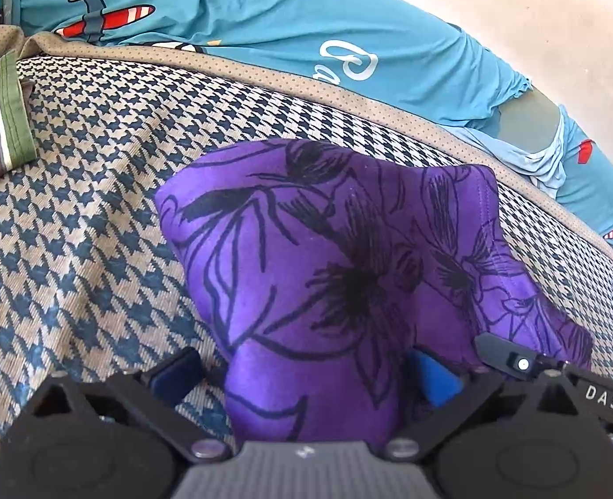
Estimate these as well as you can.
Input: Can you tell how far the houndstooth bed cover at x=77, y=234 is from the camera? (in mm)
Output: Approx. 163 millimetres
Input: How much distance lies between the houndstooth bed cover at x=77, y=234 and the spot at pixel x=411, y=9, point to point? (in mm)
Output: Approx. 470 millimetres
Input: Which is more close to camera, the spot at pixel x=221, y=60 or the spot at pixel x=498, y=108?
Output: The spot at pixel x=221, y=60
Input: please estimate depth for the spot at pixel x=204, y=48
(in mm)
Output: Approx. 339 millimetres
